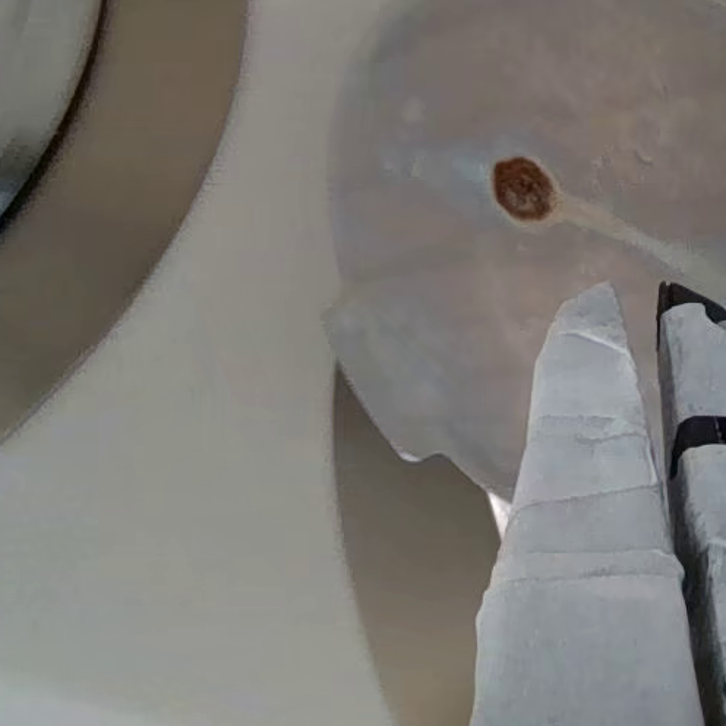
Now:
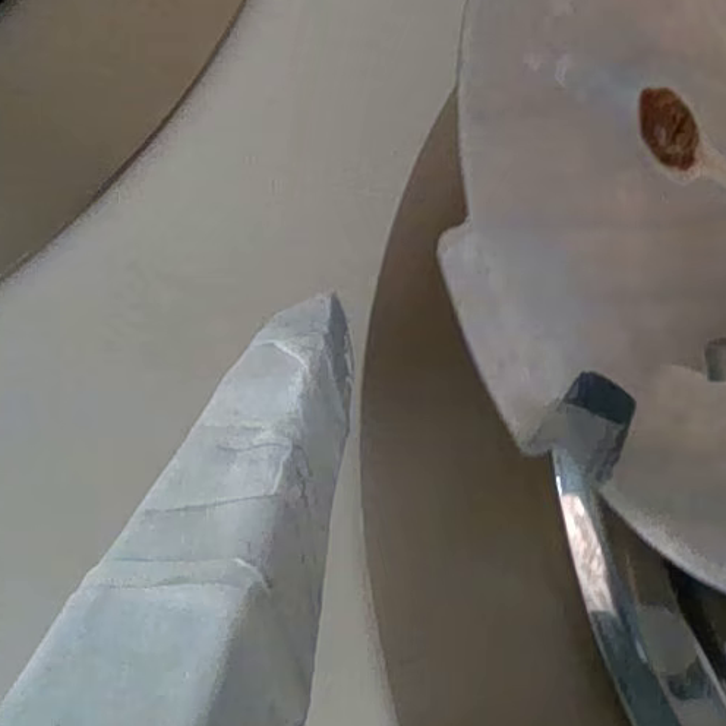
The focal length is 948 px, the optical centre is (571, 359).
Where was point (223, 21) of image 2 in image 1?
[207, 142]
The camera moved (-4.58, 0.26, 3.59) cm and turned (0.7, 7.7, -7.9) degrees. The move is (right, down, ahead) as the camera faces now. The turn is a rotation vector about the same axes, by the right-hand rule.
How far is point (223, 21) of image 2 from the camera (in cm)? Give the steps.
Match in image 1: (207, 142)
Lens distortion: small
Corrected for the turn = (207, 142) rotated by (-0.7, -7.7, 7.9) degrees = (89, 81)
Shift in x = 89 - 223 = -134 px
Pixels from centre = 89 - 571 = -482 px
Depth = (focal length × move right - pixels from centre × move ahead) / shift = (948 × (-4.58) - (-482) × 3.59) / (-134) = (-4341.84 - (-1730.38)) / (-134) = -2611.46 / (-134) = 19.5 cm
